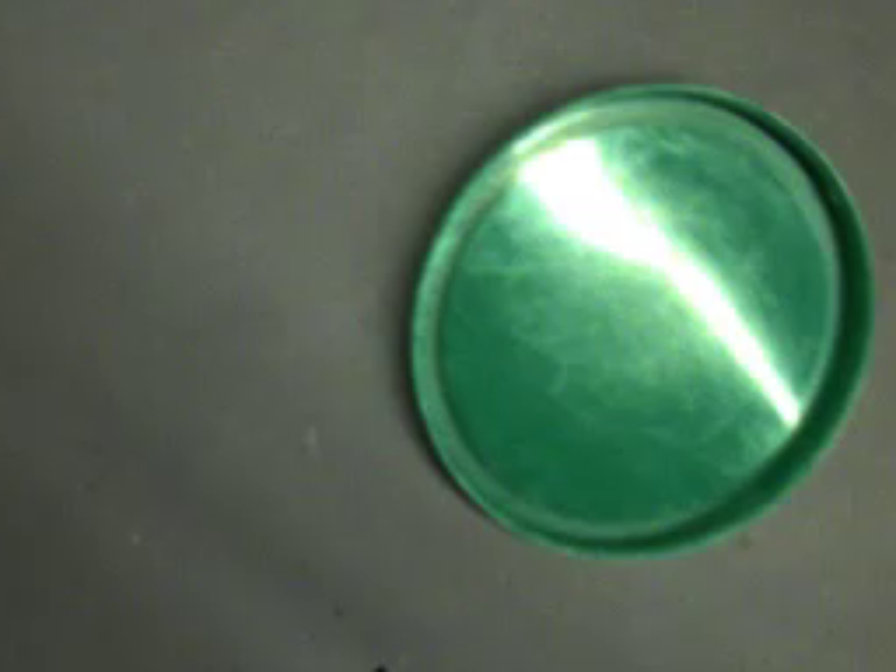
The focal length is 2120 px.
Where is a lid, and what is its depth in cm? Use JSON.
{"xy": [642, 316], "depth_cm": 33.1}
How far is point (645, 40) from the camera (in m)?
0.319
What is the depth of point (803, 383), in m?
0.339
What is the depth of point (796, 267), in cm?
33.2
